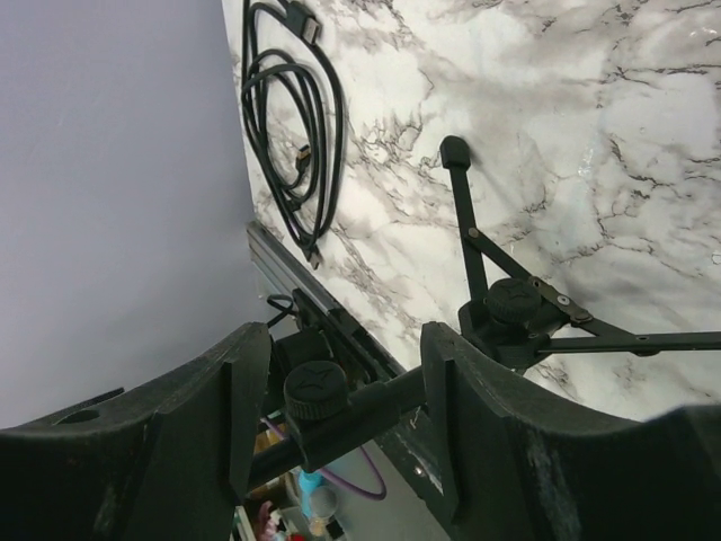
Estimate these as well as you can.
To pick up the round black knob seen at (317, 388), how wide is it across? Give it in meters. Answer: Approximately 0.021 meters.
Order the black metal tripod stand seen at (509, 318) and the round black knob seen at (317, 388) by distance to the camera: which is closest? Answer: It's the round black knob.
